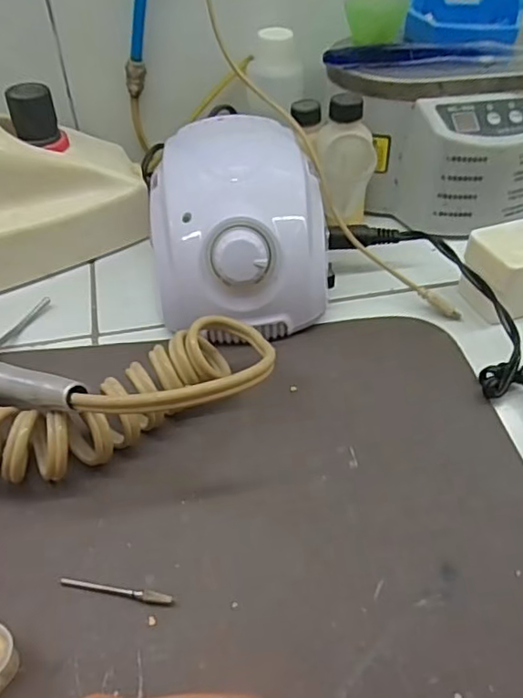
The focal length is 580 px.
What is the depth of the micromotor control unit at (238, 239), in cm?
35.1
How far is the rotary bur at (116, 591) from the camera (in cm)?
24.0
